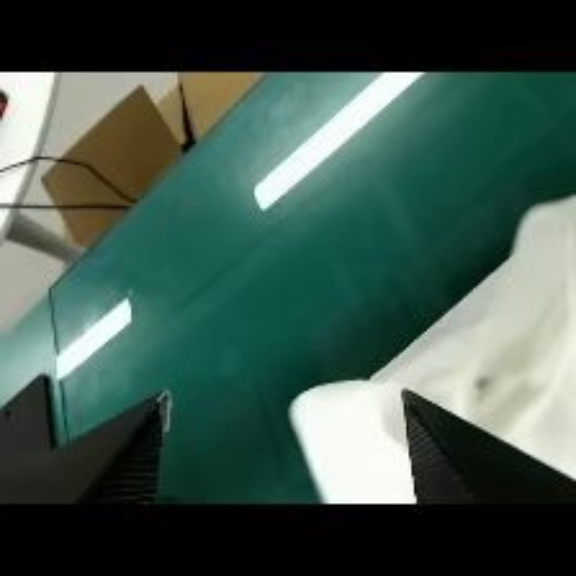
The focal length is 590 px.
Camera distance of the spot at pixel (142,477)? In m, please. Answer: 0.148m.
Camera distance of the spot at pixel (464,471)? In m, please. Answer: 0.128m.
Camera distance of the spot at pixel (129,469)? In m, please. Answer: 0.137m.
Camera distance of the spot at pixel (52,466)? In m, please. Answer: 0.116m.
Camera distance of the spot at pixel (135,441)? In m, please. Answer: 0.138m.
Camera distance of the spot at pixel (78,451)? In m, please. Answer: 0.124m.
